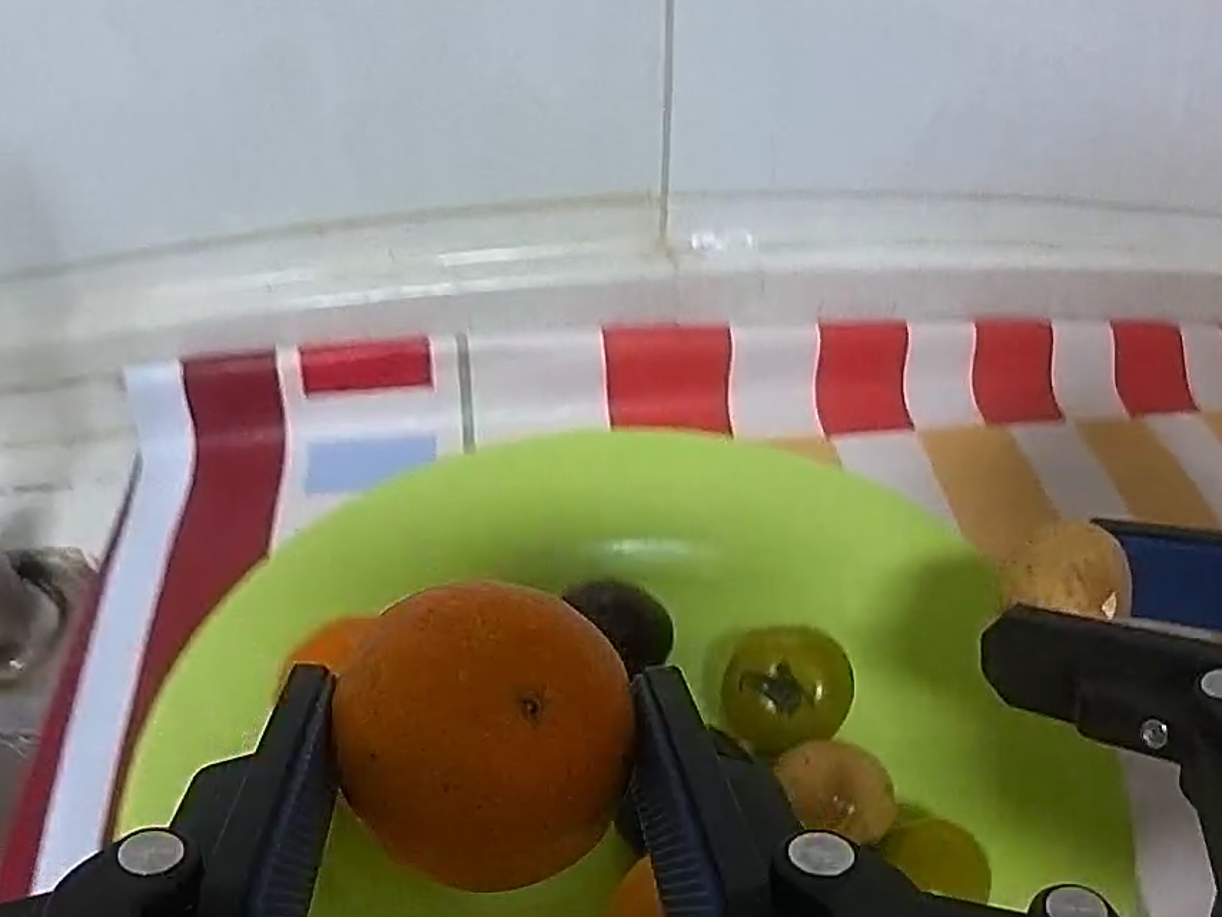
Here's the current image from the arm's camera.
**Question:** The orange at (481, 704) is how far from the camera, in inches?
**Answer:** Roughly 3.6 inches.

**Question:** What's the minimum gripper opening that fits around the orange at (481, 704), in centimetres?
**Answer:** Roughly 3.5 centimetres.

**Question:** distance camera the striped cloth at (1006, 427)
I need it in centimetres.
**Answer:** Roughly 26.7 centimetres.

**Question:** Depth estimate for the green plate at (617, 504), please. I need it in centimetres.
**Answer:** Roughly 23.3 centimetres.

